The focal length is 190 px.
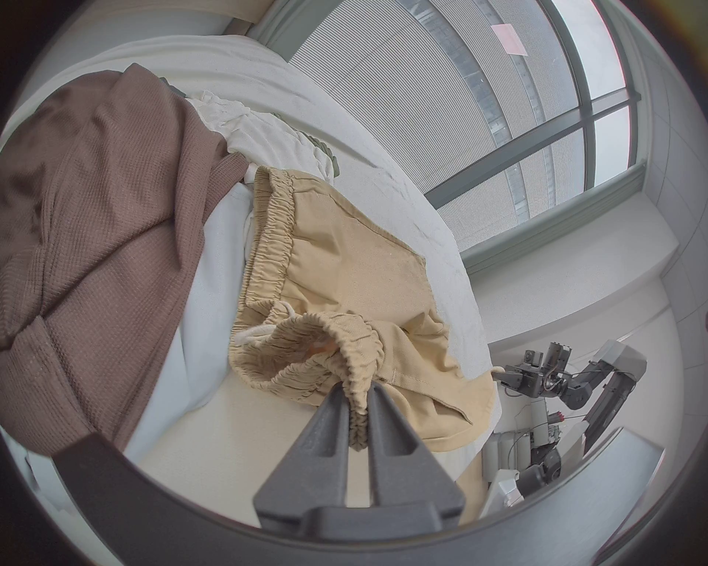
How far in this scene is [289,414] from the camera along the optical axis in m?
0.143

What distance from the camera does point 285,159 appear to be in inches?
7.47

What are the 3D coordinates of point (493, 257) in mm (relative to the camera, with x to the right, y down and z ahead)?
(1393, -258, 1651)

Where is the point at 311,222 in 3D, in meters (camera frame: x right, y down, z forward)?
(-0.041, -0.058, 0.175)

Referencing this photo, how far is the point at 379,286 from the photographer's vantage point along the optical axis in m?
0.278

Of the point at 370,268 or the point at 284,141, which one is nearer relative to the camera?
the point at 284,141

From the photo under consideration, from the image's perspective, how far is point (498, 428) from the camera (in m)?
1.624

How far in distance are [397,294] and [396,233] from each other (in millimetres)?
240

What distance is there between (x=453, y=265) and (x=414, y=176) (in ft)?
2.680

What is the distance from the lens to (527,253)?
153.9cm

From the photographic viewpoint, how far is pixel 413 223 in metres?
0.645

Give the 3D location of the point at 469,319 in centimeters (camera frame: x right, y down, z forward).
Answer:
(50.3, 15.8, 75.3)

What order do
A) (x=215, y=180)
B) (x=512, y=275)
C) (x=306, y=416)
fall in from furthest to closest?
1. (x=512, y=275)
2. (x=306, y=416)
3. (x=215, y=180)

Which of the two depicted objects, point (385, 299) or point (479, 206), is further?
point (479, 206)

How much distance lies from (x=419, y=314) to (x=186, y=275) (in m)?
0.273

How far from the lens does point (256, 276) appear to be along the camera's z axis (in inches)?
5.51

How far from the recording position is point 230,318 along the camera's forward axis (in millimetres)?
129

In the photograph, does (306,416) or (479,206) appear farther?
(479,206)

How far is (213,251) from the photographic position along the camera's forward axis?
127 mm

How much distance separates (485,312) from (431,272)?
1.682 m

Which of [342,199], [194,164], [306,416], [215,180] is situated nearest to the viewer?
[194,164]

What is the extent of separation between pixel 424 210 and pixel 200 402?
3.577 feet

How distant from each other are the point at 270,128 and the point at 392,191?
494 millimetres
